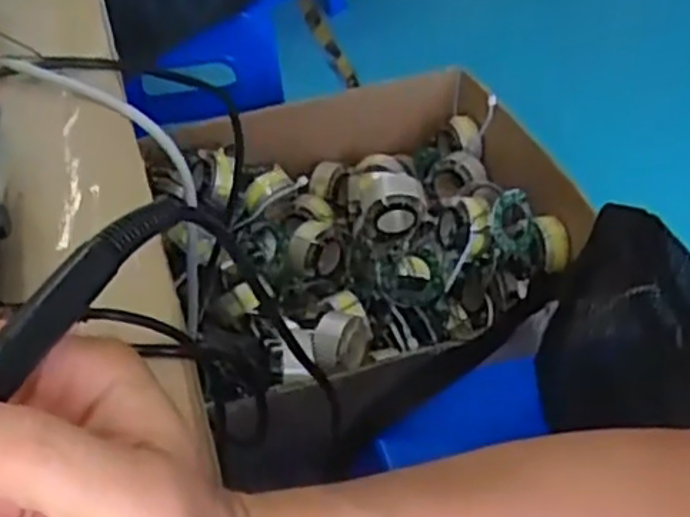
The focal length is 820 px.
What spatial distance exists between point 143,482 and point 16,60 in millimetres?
387

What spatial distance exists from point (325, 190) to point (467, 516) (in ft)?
2.80

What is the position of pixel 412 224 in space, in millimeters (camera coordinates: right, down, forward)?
(69, -33, 902)

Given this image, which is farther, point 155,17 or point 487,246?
point 155,17

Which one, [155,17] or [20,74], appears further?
[155,17]

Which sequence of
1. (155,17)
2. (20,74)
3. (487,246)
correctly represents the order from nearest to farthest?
(20,74) → (487,246) → (155,17)

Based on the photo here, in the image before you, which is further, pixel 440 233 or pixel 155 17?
pixel 155 17

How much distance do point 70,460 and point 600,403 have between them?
1.926ft

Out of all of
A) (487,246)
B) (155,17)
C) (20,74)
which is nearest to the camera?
(20,74)

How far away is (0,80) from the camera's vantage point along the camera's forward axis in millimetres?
501

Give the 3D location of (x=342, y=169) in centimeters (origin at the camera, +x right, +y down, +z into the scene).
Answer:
(-0.6, -11.4, 110.2)

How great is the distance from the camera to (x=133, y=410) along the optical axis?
0.21m

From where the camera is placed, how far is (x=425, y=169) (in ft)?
3.64

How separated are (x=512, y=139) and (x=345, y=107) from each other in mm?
222

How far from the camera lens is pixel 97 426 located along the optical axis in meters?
0.21

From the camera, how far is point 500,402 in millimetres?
731

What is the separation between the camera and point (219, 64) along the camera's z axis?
1.25m

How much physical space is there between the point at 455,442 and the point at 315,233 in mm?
304

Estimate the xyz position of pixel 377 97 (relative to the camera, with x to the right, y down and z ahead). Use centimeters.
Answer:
(4.0, -20.9, 112.9)

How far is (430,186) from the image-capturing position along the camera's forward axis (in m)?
1.09

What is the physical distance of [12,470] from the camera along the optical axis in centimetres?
17.1

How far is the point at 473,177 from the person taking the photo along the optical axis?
1082mm

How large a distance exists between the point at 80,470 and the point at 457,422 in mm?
571
